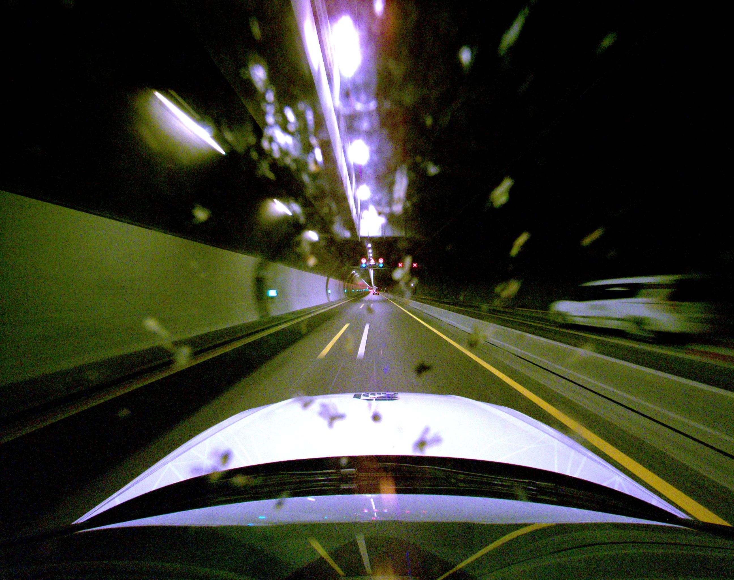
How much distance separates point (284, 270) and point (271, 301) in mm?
2940

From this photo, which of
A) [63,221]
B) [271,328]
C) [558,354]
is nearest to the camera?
[558,354]

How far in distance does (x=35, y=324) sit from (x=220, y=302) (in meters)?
5.83

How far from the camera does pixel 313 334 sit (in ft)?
31.4

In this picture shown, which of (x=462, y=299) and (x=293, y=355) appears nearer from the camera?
(x=293, y=355)

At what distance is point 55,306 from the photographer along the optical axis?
5.13m

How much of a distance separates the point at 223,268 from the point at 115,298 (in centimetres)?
453

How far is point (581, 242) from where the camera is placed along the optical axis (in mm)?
13617

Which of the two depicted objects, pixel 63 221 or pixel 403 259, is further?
pixel 403 259

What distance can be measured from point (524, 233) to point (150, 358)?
18.8 meters

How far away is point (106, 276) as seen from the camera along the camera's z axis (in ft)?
20.1

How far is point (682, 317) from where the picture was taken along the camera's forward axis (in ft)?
23.1

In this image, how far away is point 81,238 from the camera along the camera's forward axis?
5510mm

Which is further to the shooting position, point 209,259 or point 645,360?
point 209,259

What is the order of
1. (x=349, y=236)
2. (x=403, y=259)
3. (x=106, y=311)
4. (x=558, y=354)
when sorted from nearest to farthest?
(x=558, y=354) → (x=106, y=311) → (x=349, y=236) → (x=403, y=259)

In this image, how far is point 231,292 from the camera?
1148 centimetres

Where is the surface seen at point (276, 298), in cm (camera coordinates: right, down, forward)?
(-576, 61, 1661)

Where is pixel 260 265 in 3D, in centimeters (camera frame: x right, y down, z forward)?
(-577, -117, 1419)

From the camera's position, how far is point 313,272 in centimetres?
2533

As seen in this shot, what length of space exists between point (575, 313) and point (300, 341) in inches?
379

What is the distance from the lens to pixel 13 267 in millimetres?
4553

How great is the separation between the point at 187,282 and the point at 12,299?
4.27 metres

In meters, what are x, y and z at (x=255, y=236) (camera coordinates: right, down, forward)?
(-5.25, -2.29, 12.33)
